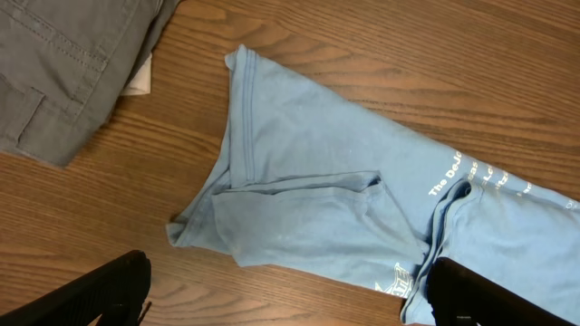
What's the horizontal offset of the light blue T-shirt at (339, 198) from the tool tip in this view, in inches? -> 2 in to the right, roughly.
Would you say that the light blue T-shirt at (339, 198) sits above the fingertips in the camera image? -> Yes.
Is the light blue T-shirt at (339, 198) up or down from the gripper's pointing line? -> Shift down.
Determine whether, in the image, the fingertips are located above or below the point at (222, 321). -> The fingertips appear above the point at (222, 321) in the image.
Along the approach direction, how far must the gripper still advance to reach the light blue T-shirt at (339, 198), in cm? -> 19 cm or so.
